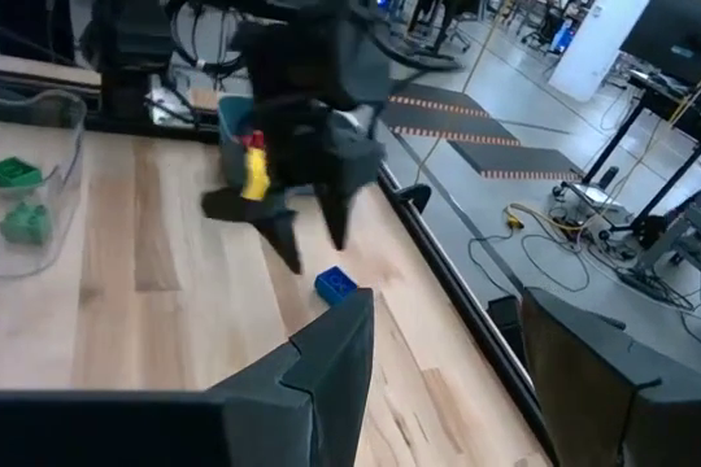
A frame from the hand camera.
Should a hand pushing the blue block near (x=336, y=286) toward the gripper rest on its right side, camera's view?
no
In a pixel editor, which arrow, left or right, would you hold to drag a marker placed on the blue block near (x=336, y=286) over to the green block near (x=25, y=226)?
left
